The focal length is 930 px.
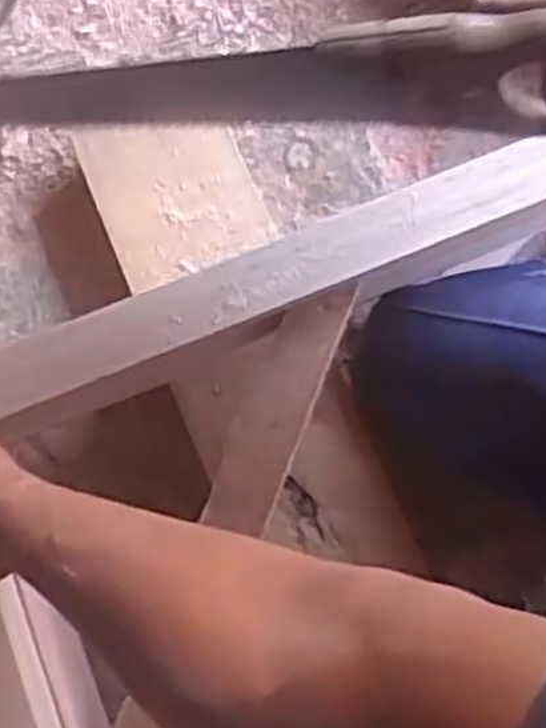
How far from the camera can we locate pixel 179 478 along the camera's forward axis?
711 mm

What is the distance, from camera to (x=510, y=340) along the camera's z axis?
609 mm

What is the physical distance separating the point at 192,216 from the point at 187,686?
1.361 feet

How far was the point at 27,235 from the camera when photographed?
0.76m

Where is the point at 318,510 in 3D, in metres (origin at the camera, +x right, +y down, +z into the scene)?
(0.031, 0.100, 0.683)

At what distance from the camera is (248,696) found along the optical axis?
331mm

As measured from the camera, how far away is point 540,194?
58.7 cm

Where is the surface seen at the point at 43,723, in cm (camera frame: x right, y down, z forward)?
(-14.5, 22.1, 60.8)

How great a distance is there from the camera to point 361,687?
30.2cm

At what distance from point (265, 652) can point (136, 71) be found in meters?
0.26

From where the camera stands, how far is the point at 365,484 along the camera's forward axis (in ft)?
2.22

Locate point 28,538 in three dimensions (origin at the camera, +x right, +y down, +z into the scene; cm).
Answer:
(-11.8, 8.2, 45.4)

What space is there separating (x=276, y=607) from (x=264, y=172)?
464 millimetres

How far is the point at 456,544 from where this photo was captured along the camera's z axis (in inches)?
29.49

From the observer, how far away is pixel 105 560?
0.41 meters

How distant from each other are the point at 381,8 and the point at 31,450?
18.55 inches
